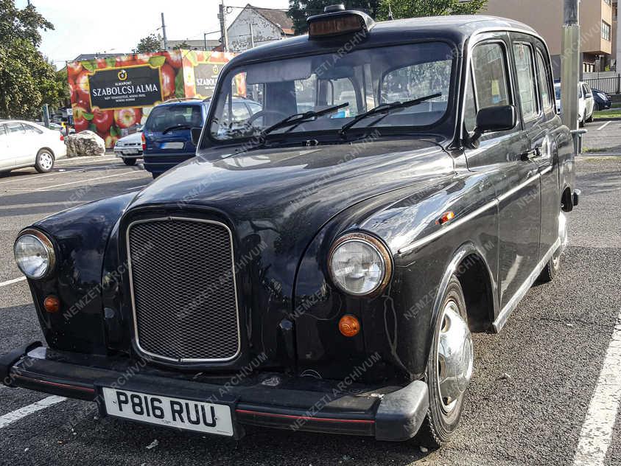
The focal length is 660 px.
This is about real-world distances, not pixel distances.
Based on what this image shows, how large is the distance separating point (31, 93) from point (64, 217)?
25727mm

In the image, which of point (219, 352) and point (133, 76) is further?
point (133, 76)

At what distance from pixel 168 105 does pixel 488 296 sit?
1267cm

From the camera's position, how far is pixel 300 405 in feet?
8.40

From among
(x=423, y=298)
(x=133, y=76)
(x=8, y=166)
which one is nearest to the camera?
(x=423, y=298)

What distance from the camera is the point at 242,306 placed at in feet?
9.28

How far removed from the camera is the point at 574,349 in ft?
13.9

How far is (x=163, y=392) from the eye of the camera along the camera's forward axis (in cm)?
280

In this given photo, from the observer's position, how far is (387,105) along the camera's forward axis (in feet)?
12.8

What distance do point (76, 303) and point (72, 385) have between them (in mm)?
457

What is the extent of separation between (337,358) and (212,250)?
701 millimetres

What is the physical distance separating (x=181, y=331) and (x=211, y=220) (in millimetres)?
533

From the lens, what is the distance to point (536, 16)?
4363 centimetres

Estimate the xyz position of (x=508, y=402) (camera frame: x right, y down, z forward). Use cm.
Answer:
(106, 91, 355)

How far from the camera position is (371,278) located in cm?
260

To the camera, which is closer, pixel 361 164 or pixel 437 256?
pixel 437 256

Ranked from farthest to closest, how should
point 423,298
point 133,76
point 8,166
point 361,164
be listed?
point 133,76
point 8,166
point 361,164
point 423,298

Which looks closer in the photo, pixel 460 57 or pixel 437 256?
pixel 437 256

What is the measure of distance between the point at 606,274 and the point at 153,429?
4164mm

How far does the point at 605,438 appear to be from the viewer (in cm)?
313

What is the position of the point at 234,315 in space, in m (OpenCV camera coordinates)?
(-0.33, 0.36, 2.86)

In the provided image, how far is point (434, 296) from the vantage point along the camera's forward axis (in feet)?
9.33

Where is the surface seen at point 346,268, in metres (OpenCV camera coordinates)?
(0.14, 0.14, 2.61)
